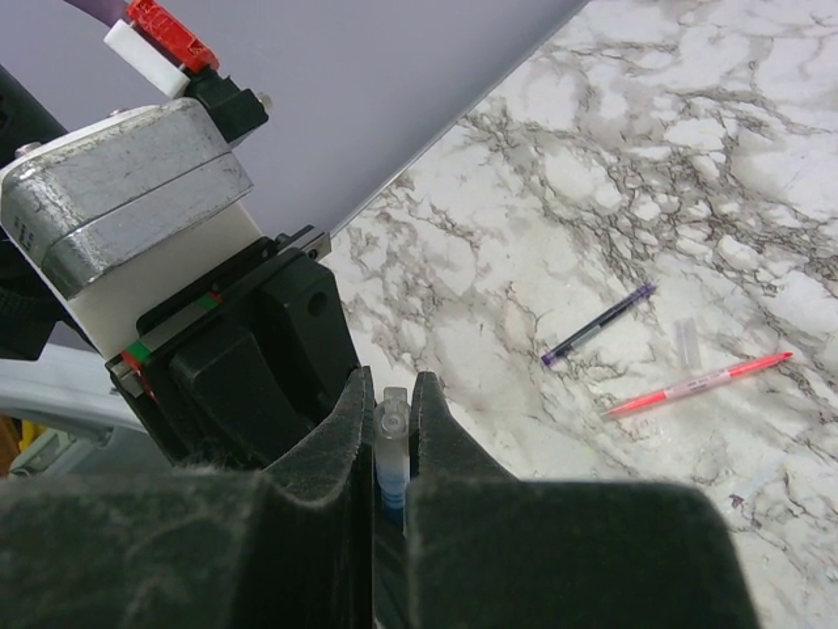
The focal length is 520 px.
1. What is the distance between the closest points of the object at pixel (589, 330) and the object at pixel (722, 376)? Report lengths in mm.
about 62 millimetres
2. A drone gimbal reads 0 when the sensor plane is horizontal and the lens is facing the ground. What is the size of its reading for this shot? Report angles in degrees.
about 39 deg
